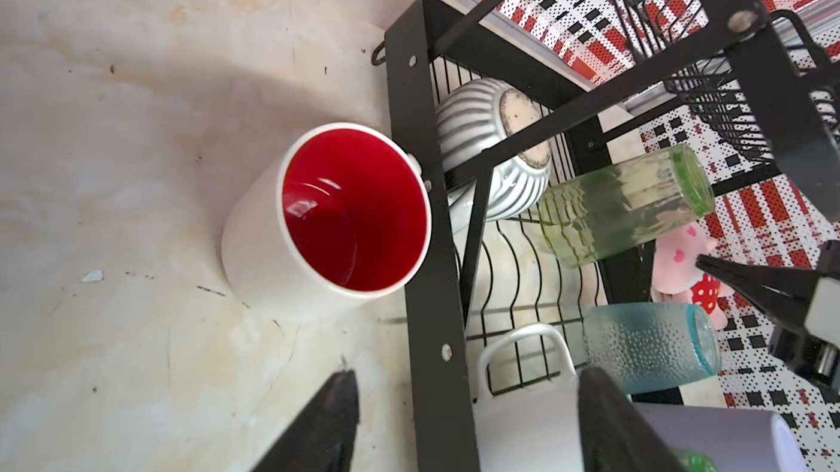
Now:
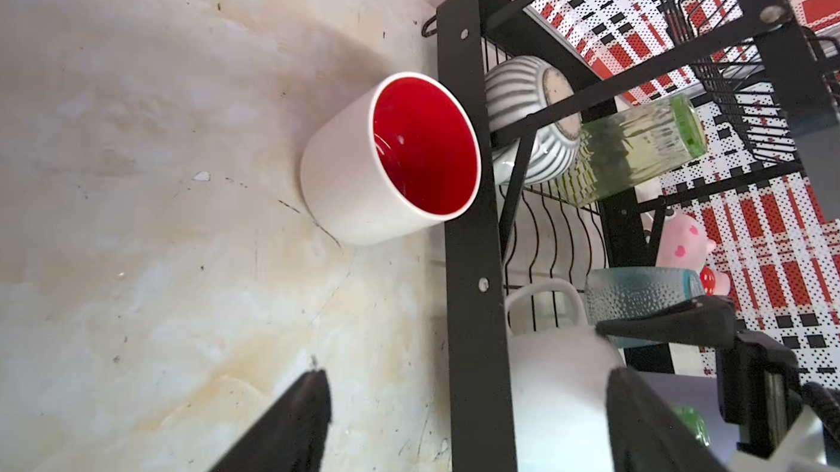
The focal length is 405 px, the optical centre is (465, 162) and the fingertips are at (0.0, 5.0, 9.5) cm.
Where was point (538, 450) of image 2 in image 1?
out of view
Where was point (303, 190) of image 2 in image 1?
[226, 268]
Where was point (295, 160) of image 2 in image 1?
[215, 235]
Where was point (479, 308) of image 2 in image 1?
[444, 380]
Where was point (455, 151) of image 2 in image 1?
[399, 204]
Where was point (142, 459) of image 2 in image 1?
out of view
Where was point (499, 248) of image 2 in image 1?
[460, 307]
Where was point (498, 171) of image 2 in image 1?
[456, 216]
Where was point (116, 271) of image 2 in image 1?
out of view
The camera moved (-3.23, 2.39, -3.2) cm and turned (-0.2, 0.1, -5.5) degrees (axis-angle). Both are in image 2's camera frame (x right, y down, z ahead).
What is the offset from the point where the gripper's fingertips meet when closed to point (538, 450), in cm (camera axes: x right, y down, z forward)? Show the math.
Same point in image 1: out of view, so can't triangulate
Depth ≈ 23.1 cm
Right of the camera ≈ 4.2 cm
Down from the camera ≈ 15.4 cm
From the fingertips = (right, down, depth) − fingertips = (4.2, 15.4, 23.1) − (0.0, 5.0, 9.5) = (4.2, 10.4, 13.6) cm
Would the fingertips close on that exact spot? no
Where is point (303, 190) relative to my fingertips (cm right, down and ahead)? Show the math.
Same point in image 1: (226, 268)
Lens distortion: small
Without the rotation = (226, 268) rotated by (0.2, -0.1, 5.5) degrees = (216, 243)
Shift in x = 216 − 303 = -87 px
Pixels from centre = 216 − 465 = -249 px
Depth = (focal length × move right − pixels from centre × move ahead) / shift = (405 × (-3.23) − (-249) × (-3.2)) / (-87) = (-1308.15 − 796.8) / (-87) = -2104.95 / (-87) = 24.2 cm
Right of the camera ≈ -9.8 cm
Down from the camera ≈ 1.5 cm
From the fingertips = (right, down, depth) − fingertips = (-9.8, 1.5, 24.2) − (0.0, 5.0, 9.5) = (-9.8, -3.5, 14.7) cm
Would the fingertips close on that exact spot? no
